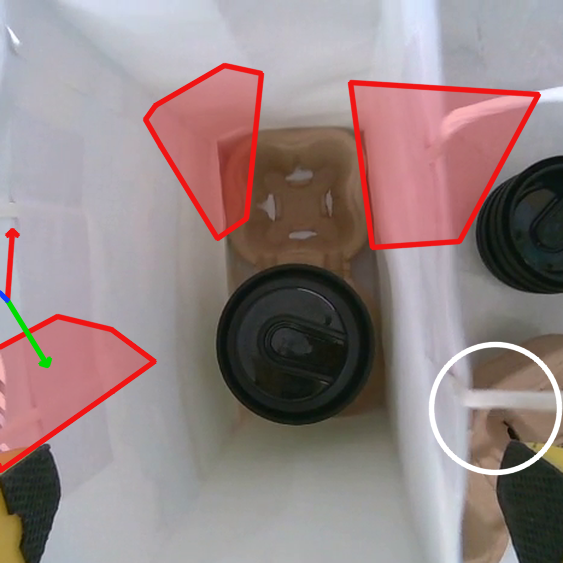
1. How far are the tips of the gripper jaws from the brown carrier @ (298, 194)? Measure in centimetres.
31.4 cm
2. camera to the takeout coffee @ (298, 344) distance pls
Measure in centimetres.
25.6 cm
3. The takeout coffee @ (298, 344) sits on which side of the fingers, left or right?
right
